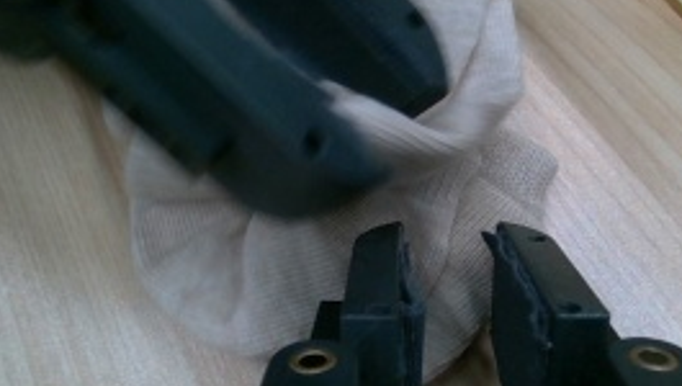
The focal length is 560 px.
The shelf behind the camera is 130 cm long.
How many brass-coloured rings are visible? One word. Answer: Two
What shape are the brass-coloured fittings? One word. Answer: Round
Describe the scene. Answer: A crumpled, pale beige ribbed fabric item lies on a light wood-grain surface. The dark jaws of a gripper reach in from the bottom edge, and another dark gripper-like tool comes in from the upper left, touching or hovering over the fabric.
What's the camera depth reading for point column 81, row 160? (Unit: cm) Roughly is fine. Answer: 13
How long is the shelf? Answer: 130 cm
